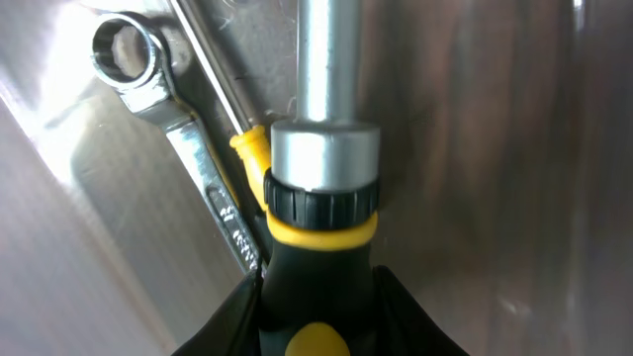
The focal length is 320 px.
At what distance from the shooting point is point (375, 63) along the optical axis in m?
0.092

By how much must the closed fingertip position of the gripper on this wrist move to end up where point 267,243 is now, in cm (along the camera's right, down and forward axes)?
(-1.5, -1.3, 1.1)

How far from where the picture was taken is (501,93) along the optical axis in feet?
0.311

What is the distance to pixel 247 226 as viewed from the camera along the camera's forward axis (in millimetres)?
103

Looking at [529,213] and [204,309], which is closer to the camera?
[529,213]

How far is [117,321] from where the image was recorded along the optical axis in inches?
5.41

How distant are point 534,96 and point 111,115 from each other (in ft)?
0.429

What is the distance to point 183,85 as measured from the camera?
0.318ft

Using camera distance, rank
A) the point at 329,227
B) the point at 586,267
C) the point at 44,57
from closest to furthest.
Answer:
the point at 329,227, the point at 44,57, the point at 586,267

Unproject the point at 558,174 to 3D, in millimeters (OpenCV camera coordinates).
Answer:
(80, -1, 104)

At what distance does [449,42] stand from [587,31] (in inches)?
1.46

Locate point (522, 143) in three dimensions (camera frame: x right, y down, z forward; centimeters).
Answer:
(6.6, -1.0, 10.1)

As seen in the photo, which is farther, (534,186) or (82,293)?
(82,293)

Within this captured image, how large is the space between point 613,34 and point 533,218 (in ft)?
0.192

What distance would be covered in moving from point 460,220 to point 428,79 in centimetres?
5.0

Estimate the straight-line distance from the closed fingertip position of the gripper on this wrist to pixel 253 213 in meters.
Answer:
0.032

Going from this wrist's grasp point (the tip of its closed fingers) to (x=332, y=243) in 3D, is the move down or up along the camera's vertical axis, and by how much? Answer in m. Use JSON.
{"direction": "up", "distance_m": 0.021}

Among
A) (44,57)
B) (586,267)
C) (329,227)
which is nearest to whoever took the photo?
(329,227)

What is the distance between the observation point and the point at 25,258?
0.126 meters

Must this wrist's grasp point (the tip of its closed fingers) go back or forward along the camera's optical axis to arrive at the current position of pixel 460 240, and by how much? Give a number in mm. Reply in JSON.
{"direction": "forward", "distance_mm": 20}

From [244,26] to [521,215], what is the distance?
10.9 centimetres

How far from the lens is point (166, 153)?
0.106 metres

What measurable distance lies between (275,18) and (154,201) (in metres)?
0.074

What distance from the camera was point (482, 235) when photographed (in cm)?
11.4

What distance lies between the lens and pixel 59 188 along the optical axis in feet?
0.371

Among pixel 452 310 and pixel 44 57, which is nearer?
pixel 44 57

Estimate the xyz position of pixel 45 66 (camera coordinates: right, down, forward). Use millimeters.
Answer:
(-82, -33, 97)
